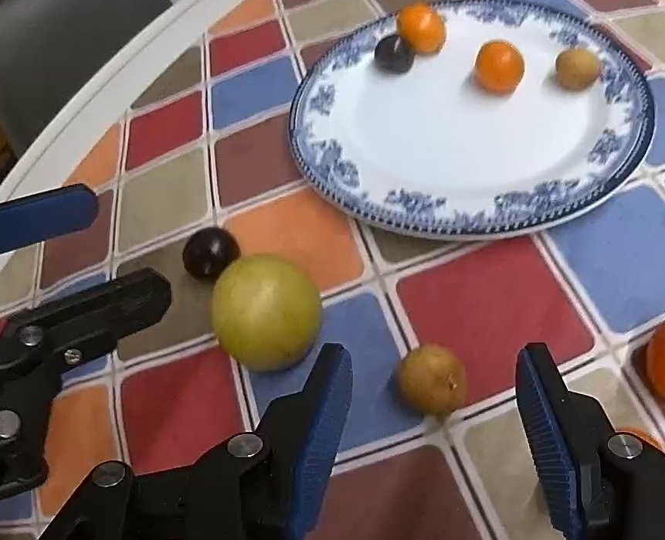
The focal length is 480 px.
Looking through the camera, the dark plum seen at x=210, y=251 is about 23.2 cm away.
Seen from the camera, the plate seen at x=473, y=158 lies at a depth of 24.1 cm.
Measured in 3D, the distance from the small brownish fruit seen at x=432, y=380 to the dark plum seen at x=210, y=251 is 12.6 cm.
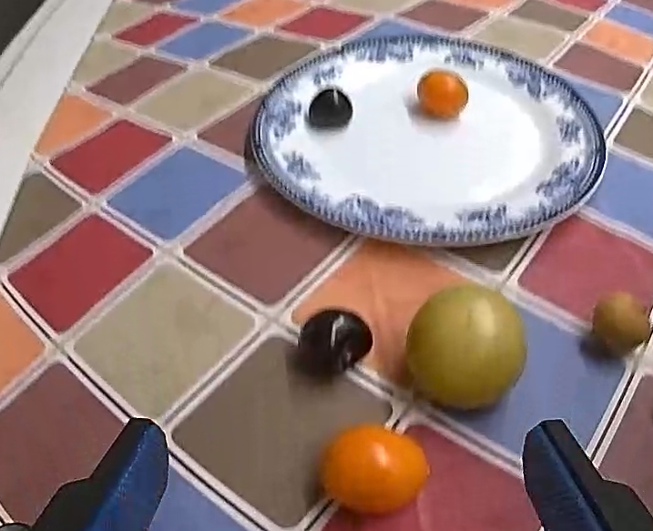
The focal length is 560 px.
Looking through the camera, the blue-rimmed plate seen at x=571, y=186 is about 28.9 cm away.
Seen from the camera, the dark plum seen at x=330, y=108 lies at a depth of 34.2 cm.
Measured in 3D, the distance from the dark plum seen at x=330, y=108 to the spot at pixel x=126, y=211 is 14.0 cm.
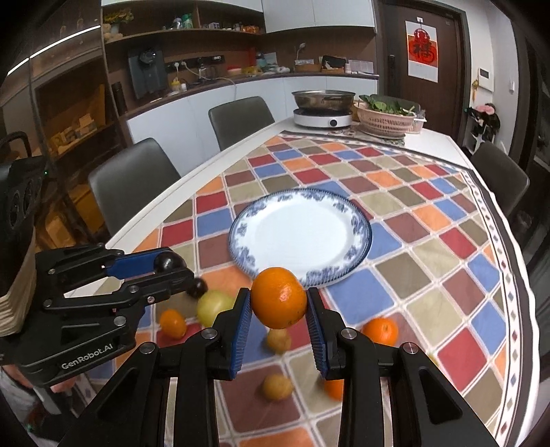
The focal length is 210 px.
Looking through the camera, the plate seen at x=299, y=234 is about 32.9 cm away.
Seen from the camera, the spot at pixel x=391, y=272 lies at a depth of 25.8 cm.
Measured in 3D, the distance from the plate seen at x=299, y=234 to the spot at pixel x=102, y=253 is 26.7 cm.
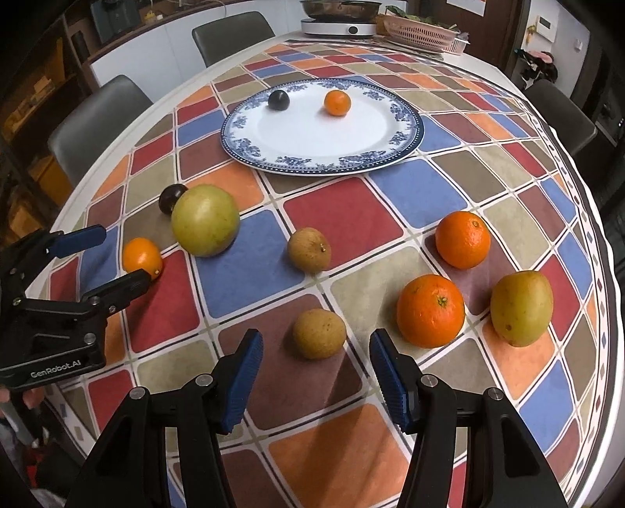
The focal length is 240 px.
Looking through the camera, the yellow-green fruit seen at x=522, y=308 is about 9.8 cm away.
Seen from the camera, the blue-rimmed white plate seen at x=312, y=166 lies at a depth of 18.1 cm.
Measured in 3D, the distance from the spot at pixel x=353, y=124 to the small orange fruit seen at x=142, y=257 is 23.6 cm.
